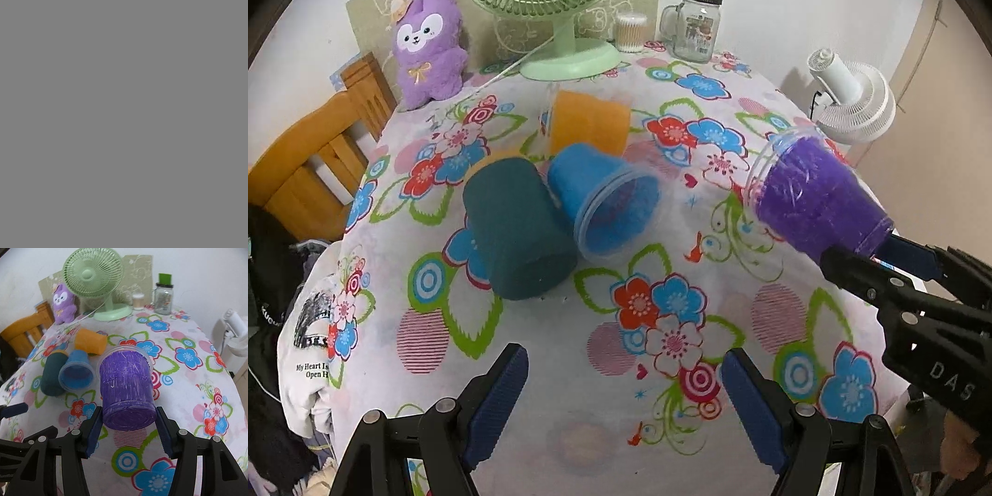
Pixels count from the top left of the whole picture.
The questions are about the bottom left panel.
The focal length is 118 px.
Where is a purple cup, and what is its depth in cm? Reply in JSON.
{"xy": [127, 386], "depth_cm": 10.4}
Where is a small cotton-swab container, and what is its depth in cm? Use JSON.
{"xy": [139, 301], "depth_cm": 45.1}
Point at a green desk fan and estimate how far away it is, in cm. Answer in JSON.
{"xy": [99, 286], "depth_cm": 28.7}
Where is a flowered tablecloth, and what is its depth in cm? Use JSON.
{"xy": [187, 382], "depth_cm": 24.0}
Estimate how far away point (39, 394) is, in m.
0.250
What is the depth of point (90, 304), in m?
0.513
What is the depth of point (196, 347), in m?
0.308
